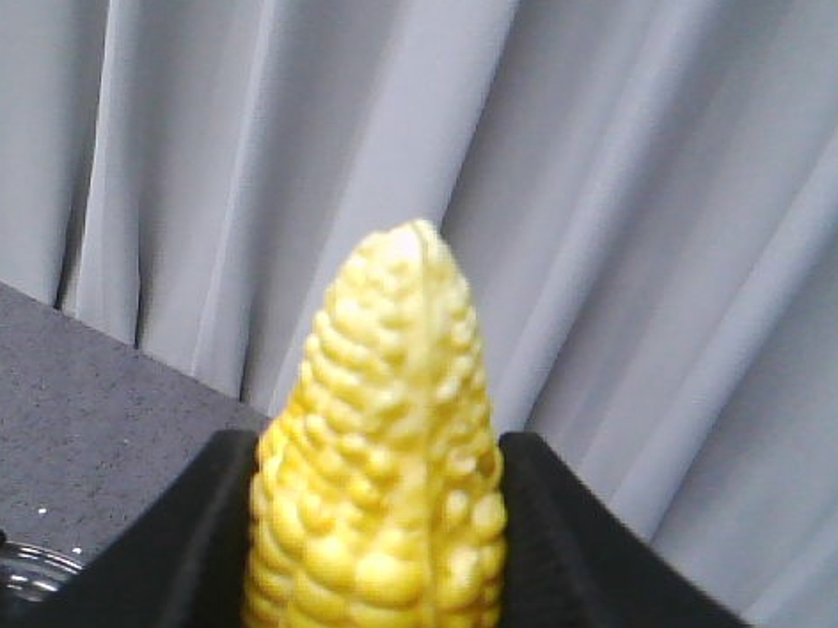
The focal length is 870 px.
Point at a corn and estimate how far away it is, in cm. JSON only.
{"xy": [377, 549], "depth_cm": 9.8}
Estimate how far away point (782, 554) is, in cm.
67.8
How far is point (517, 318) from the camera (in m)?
0.681
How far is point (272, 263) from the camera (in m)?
0.743
